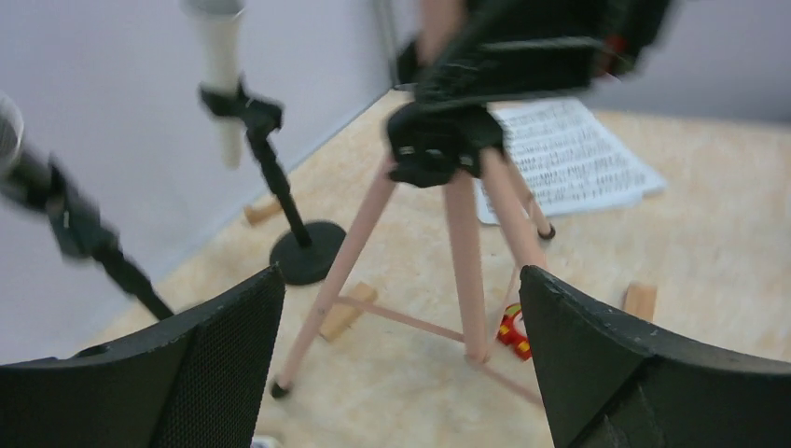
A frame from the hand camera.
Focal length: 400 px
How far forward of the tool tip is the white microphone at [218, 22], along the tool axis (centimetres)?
roughly 24.6 centimetres
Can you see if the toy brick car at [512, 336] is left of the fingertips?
nope
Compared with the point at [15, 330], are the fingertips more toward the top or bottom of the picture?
top
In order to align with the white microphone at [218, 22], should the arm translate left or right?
left
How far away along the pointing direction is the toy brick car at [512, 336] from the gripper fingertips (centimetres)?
roughly 8.5 centimetres
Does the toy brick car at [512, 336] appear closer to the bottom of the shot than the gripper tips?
yep
